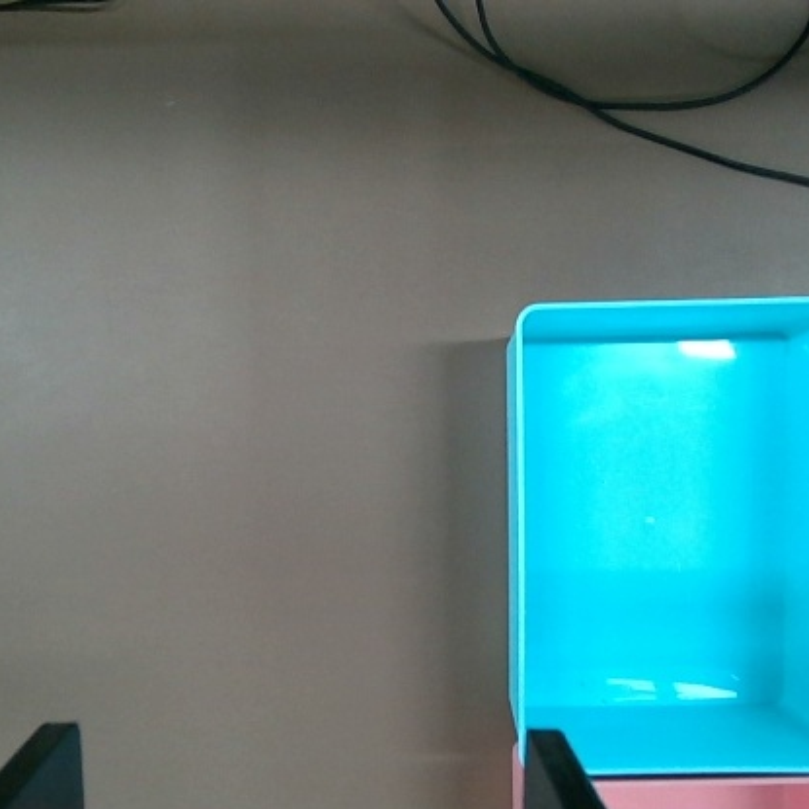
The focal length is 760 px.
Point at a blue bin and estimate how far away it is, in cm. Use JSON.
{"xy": [698, 439], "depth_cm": 59.8}
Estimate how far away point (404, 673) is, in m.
0.618
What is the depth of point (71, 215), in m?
0.606
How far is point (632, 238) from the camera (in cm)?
59.2
